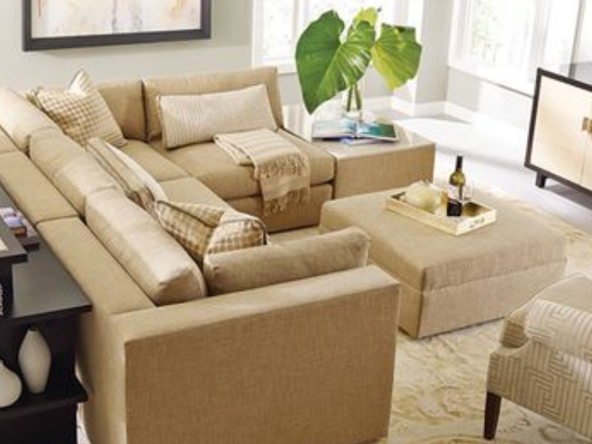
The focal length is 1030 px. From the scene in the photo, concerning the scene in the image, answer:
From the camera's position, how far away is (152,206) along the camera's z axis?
3934mm

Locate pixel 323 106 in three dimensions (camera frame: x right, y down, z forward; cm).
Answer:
(18, -76, 681)

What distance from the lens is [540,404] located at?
143 inches

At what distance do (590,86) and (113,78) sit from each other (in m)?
3.00

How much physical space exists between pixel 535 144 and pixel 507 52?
1230mm

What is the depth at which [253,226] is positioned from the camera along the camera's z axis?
11.4 ft

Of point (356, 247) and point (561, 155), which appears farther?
point (561, 155)

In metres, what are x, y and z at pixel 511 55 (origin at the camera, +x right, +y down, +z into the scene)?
(1.53, -1.19, 7.41)

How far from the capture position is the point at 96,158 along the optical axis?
434 centimetres

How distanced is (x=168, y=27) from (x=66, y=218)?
131 inches

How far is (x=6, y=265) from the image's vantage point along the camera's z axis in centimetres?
314

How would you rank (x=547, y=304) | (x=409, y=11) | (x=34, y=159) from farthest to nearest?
(x=409, y=11) → (x=34, y=159) → (x=547, y=304)

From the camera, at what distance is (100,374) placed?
128 inches

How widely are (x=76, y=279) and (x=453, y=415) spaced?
1.59 meters

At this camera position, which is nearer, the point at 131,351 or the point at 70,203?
the point at 131,351

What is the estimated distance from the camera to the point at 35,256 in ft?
11.5

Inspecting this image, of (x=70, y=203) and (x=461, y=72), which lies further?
(x=461, y=72)

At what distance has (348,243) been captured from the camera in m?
3.57

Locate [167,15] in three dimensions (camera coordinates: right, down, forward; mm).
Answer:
(-855, -1376, 6802)

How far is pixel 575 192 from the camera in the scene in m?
6.50

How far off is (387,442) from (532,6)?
4.24 m

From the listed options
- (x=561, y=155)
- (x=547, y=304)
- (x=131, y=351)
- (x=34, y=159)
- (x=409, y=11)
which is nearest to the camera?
(x=131, y=351)

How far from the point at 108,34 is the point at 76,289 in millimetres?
3691
